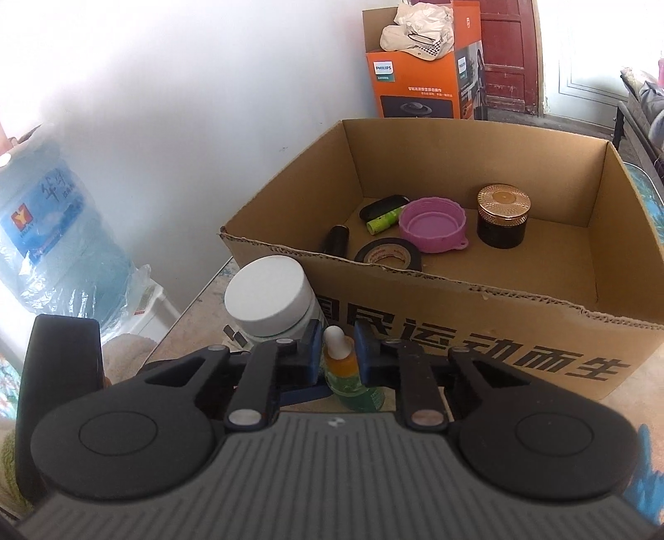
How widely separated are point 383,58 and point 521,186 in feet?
3.762

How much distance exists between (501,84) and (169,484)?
2111 millimetres

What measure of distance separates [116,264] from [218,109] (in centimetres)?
57.2

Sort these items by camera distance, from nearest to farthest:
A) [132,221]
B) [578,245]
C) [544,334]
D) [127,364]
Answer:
[544,334] < [578,245] < [127,364] < [132,221]

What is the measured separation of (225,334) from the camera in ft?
0.950

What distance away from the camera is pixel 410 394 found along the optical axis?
0.215ft

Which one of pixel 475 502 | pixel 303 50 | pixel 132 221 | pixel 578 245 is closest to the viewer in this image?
pixel 475 502

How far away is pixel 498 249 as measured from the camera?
28.4 cm

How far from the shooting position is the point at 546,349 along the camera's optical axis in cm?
13.8

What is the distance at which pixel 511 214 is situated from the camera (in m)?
0.255

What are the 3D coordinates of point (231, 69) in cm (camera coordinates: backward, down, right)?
(-81.1, -57.9, -32.5)

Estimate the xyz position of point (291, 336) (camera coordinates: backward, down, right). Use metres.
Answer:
(-0.171, 0.046, -0.024)

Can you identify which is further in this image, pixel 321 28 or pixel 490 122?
pixel 321 28

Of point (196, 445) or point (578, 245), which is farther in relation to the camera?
point (578, 245)

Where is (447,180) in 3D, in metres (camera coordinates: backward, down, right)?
(-0.330, -0.084, 0.127)

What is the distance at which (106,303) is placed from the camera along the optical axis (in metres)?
0.455

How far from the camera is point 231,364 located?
0.284 feet

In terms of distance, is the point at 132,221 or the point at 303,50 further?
the point at 303,50

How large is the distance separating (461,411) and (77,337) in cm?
13.2

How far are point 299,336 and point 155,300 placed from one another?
1.659ft

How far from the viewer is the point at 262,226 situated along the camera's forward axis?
254 mm

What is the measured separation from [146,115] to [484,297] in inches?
34.13

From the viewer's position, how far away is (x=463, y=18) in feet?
2.976
